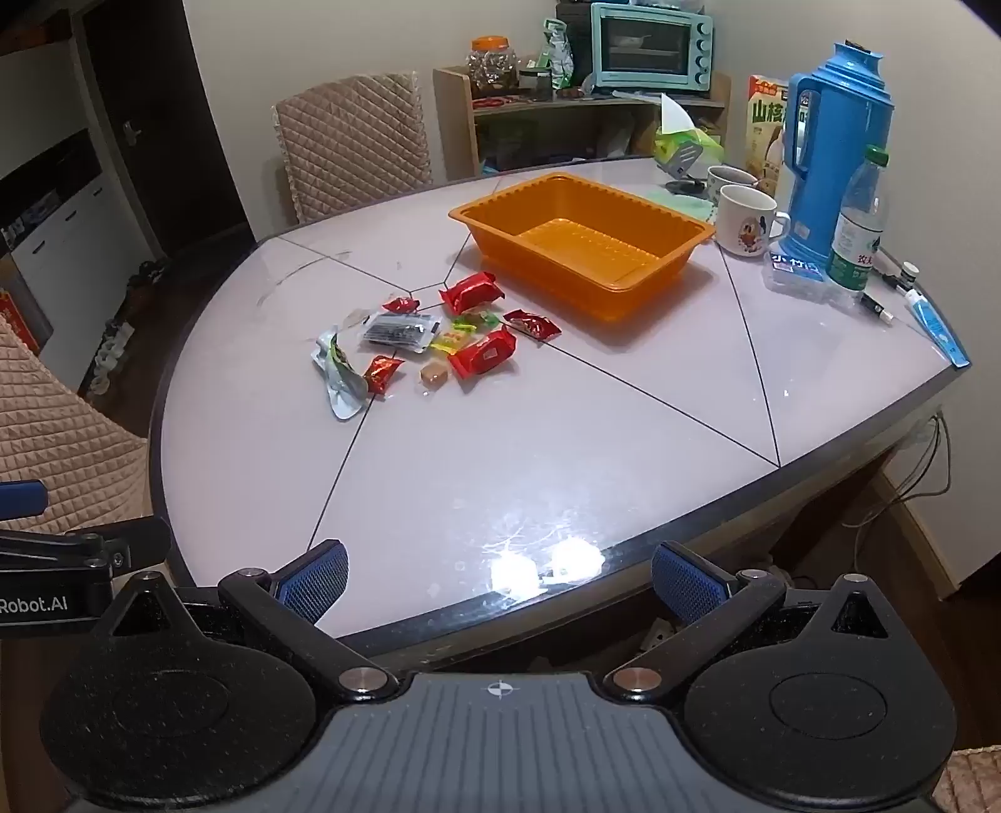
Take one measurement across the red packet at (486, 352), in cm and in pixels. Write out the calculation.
True span ≈ 6.5 cm
Edges: (454, 371), (514, 337)
Apparent span = √((514 - 454)² + (371 - 337)²) = 69 px
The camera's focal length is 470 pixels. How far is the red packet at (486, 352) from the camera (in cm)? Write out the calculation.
Distance = focal length × true span / apparent span = 470 × 6.5 / 69 = 44.3 cm
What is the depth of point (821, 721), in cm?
3.9
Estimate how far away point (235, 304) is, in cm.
60.1
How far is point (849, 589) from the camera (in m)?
0.068
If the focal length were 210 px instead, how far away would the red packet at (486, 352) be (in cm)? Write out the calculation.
Distance = focal length × true span / apparent span = 210 × 6.5 / 69 = 19.8 cm
